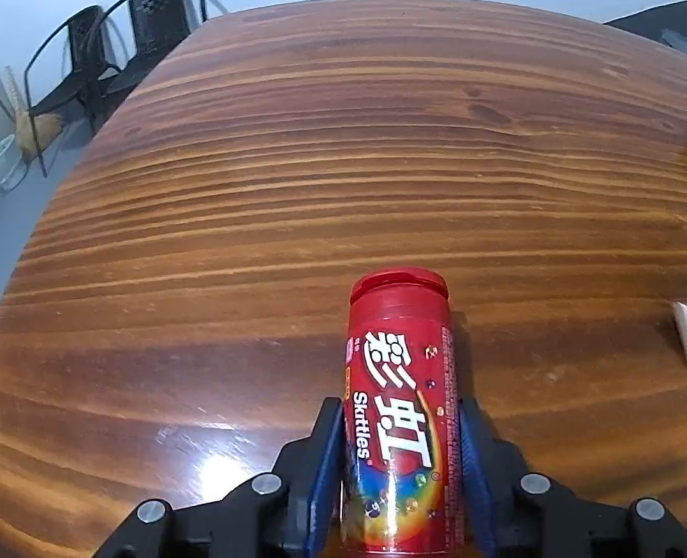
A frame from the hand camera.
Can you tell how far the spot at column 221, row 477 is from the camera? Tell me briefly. In this image, the depth of the spot at column 221, row 477 is roughly 119 millimetres.
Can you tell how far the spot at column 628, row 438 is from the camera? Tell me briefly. In this image, the depth of the spot at column 628, row 438 is roughly 107 millimetres.
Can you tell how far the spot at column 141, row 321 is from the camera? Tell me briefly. In this image, the depth of the spot at column 141, row 321 is roughly 162 millimetres.
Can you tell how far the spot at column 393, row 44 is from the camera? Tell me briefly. In this image, the depth of the spot at column 393, row 44 is roughly 311 millimetres.
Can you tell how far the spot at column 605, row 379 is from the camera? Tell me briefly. In this image, the depth of the spot at column 605, row 379 is roughly 122 millimetres.
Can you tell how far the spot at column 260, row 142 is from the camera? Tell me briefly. In this image, the depth of the spot at column 260, row 142 is roughly 229 millimetres.
